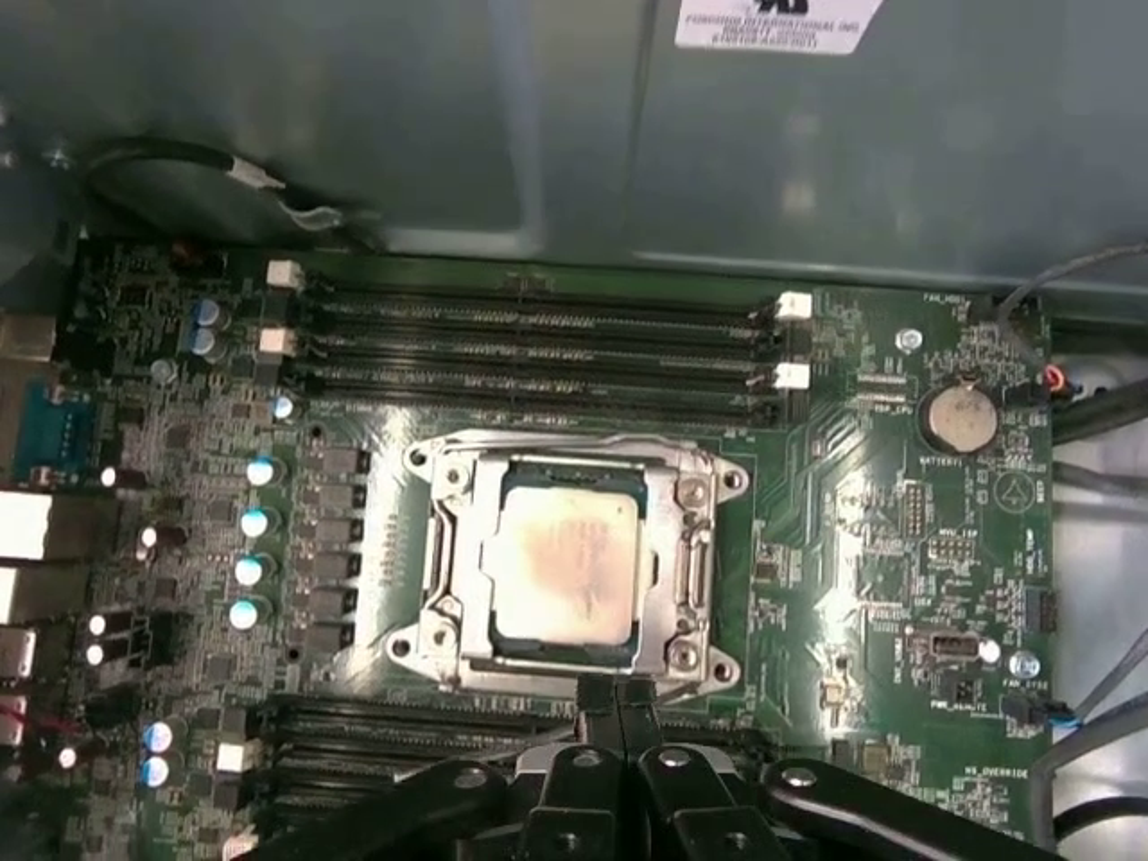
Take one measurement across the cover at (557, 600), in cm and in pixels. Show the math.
True size ≈ 7.6 cm
Edge pixels: (553, 696), (565, 435)
Apparent size = sqrt((565 - 553)^2 + (696 - 435)^2) = 261 px
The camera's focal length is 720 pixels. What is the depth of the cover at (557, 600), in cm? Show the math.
Distance from the camera = focal length * true size / apparent size = 720 * 7.6 / 261 = 21.0 cm
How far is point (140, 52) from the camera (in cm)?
13.6
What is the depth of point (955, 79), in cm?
12.3
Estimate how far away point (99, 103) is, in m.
0.15
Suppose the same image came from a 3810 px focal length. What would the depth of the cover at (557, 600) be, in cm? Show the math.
Distance from the camera = focal length * true size / apparent size = 3810 * 7.6 / 261 = 110.9 cm
